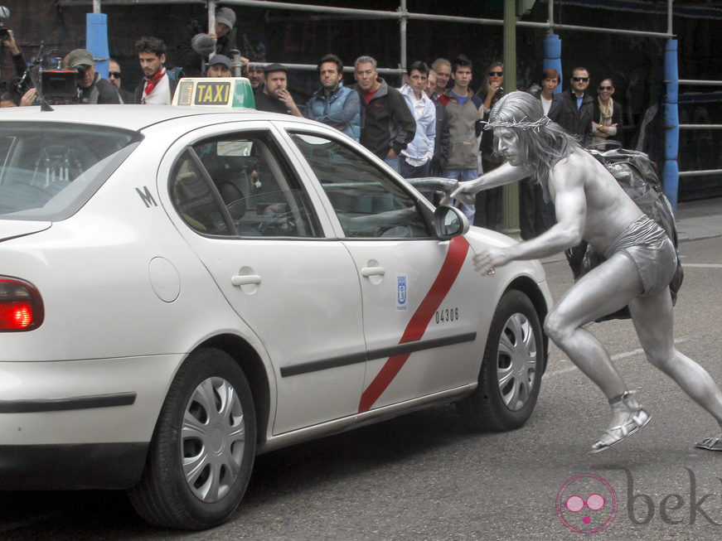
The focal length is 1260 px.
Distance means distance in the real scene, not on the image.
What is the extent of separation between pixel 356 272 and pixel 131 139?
1077 mm

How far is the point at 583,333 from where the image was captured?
5.46 m

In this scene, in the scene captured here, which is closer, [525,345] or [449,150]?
[525,345]

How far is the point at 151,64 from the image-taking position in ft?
33.4

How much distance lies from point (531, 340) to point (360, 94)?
6.58 metres

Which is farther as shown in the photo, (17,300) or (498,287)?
(498,287)

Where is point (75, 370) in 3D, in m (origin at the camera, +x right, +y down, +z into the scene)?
(-0.88, 0.31, 3.90)

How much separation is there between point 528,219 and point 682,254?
1.92 m

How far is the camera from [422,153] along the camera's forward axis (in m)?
13.1

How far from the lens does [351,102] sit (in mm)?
11760

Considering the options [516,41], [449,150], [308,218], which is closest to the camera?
[308,218]

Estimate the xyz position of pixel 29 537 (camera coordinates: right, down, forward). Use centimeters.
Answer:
(-116, 94, 442)

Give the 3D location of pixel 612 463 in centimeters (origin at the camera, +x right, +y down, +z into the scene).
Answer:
(110, 85, 551)

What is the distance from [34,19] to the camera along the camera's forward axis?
41.5 ft

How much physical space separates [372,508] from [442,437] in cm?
133

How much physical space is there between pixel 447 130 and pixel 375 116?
1630 mm

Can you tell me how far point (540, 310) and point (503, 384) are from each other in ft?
1.76

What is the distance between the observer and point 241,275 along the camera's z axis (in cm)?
449

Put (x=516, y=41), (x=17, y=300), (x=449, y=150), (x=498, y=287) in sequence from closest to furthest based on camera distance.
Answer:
(x=17, y=300)
(x=498, y=287)
(x=449, y=150)
(x=516, y=41)

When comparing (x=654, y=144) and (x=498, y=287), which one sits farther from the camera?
(x=654, y=144)

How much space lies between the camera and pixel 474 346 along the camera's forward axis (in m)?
5.77

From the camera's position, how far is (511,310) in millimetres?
6022

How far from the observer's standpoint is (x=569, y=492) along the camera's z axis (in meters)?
5.01
